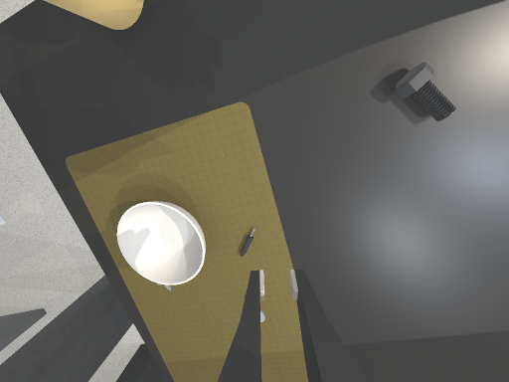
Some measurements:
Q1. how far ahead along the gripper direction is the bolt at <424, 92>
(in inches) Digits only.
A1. 6.1

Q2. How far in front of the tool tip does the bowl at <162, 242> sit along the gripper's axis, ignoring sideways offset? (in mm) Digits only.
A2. 196

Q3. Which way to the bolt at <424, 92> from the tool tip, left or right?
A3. right

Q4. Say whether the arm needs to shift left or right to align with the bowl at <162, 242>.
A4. left

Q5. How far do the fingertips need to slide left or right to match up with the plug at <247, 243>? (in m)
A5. 0.024 left

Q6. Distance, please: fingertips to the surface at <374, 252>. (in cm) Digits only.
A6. 24.1

